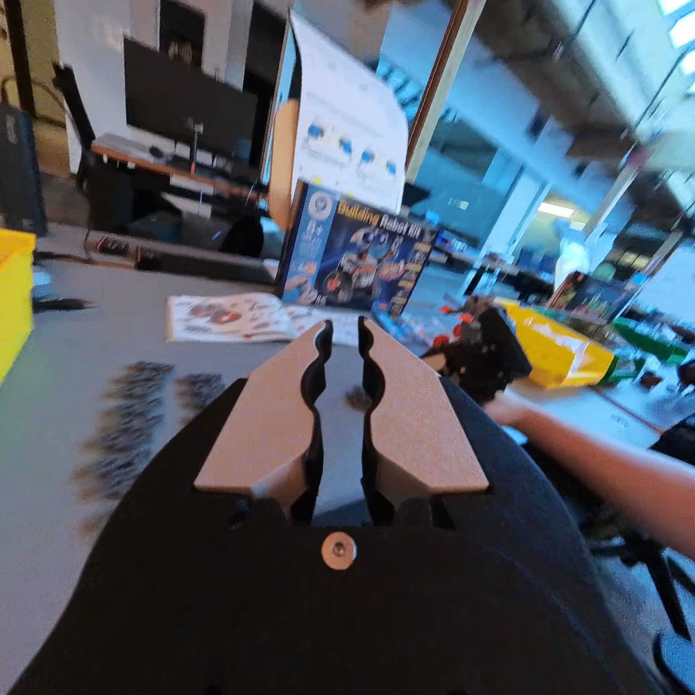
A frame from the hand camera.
point (204,587) or point (552,82) in front = point (204,587)
point (195,55) range from camera = 318.3cm
point (549,43) distance from lens = 386.8cm
further back: point (618,523) or point (39,493) = point (618,523)
point (308,515) camera depth = 24.2cm
